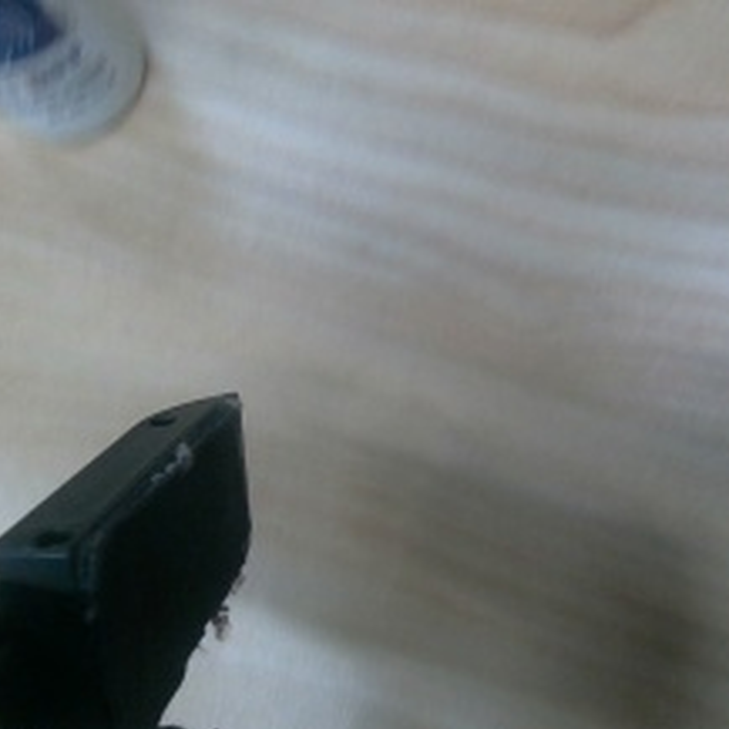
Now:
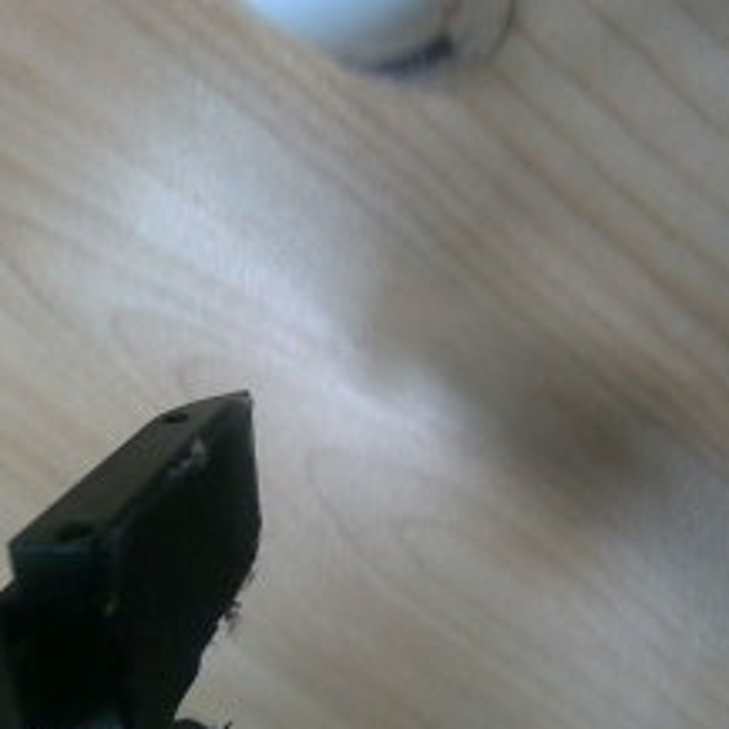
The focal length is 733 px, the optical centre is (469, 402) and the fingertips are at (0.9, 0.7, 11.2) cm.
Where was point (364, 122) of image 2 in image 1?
[48, 176]
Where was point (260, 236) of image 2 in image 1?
out of view
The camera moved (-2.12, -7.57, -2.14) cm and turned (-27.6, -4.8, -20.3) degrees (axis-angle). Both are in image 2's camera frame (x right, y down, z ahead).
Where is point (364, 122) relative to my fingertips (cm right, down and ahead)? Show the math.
In image 1: (48, 176)
Lens distortion: small
Corrected for the turn = (48, 176) rotated by (27.6, 4.8, 20.3) degrees = (192, -488)
Disparity in y = -488 - 122 = -610 px
Pixels from centre = -488 - 402 = -890 px
Depth = (focal length × move down - pixels from centre × move ahead) / disparity = (733 × (-7.57) - (-890) × (-2.14)) / (-610) = (-5548.81 - 1904.6) / (-610) = -7453.41 / (-610) = 12.2 cm
Right of the camera = (x - centre x) × depth / focal length = (364 - 469) × 12.2 / 733 = -1.7 cm
Down from the camera = (y - centre y) × depth / focal length = (122 - 402) × 12.2 / 733 = -4.7 cm
Offset = (right, down, depth) - fingertips = (-1.7, -4.7, 12.2) - (0.9, 0.7, 11.2) = (-2.6, -5.4, 1.0) cm
If I closed now, would that point be between the fingertips? no
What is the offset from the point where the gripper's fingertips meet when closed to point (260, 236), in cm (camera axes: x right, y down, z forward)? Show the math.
In image 1: out of view, so can't triangulate
Estimated depth ≈ 12.9 cm
Right of the camera = (x - centre x) × depth / focal length = (260 - 469) × 12.9 / 733 = -3.7 cm
Down from the camera = (y - centre y) × depth / focal length = (236 - 402) × 12.9 / 733 = -2.9 cm
Offset = (right, down, depth) - fingertips = (-3.7, -2.9, 12.9) - (0.9, 0.7, 11.2) = (-4.6, -3.6, 1.7) cm
If I closed now, would that point be between the fingertips? no
